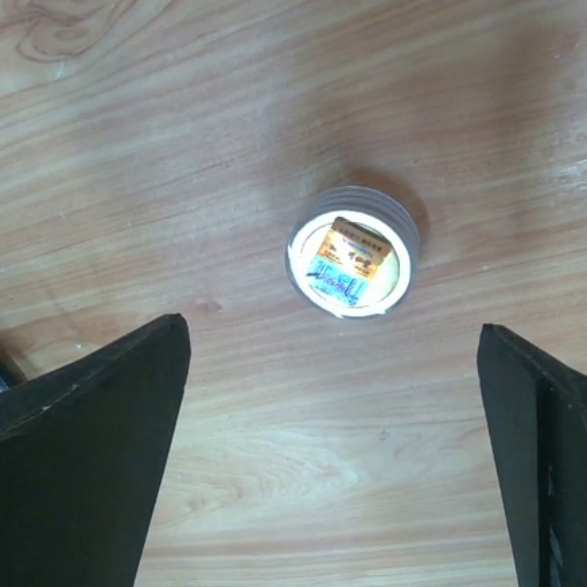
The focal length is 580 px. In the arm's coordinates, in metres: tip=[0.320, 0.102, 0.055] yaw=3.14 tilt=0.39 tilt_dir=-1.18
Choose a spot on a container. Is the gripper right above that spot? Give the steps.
Container: pixel (353, 240)
Spot straight below the gripper: (348, 278)
Gap right in the image ≈ 0.001 m
Gap up in the image ≈ 0.013 m
Image right, in the arm's axes = (cos(yaw), sin(yaw)) = (cos(3.14), sin(3.14)) = (-1.000, 0.002)
Image up, in the arm's axes = (-sin(yaw), cos(yaw)) = (-0.002, -1.000)
Move = gap right * image right + gap up * image up = 0.001 * (-1.000, 0.002) + 0.013 * (-0.002, -1.000) = (-0.001, -0.013) m
Target = tip + move = (0.320, 0.102) + (-0.001, -0.013) = (0.319, 0.089) m
Length of the move = sqrt((-0.001)^2 + (-0.013)^2) = 0.013 m
Lined up (within 0.02 m)? 0.013 < 0.02, so yes
